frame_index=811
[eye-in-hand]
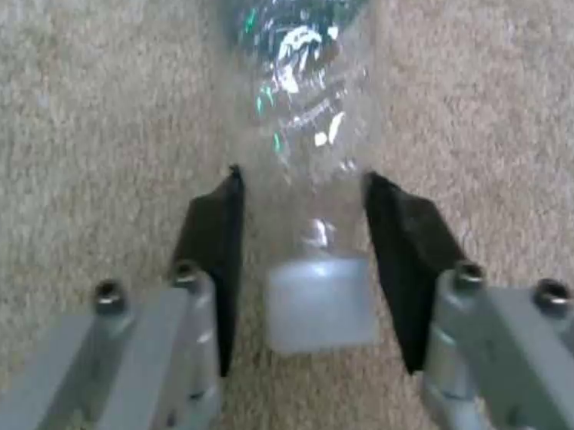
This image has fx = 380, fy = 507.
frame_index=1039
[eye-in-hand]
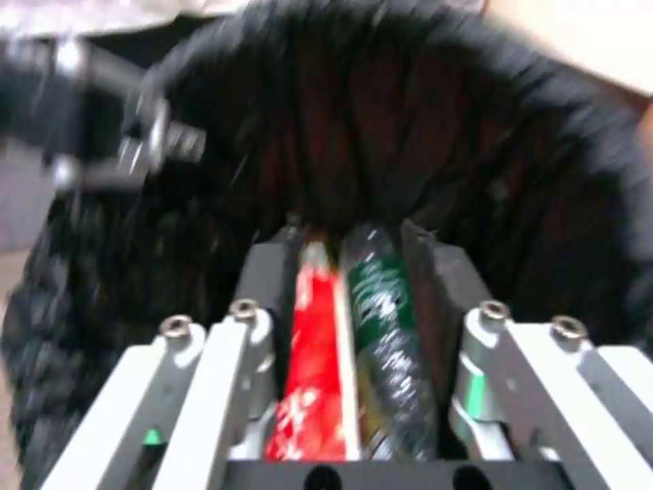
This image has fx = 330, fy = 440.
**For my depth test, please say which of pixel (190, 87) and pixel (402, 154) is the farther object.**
pixel (402, 154)

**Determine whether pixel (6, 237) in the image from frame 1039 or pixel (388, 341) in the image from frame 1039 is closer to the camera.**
pixel (388, 341) in the image from frame 1039

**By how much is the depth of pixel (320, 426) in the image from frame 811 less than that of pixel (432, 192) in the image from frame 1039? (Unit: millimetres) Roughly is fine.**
123

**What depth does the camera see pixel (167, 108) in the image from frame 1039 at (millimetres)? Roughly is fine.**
186

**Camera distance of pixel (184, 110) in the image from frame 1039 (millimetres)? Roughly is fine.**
196

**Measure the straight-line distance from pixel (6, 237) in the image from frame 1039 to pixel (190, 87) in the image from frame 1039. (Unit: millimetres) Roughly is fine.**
592

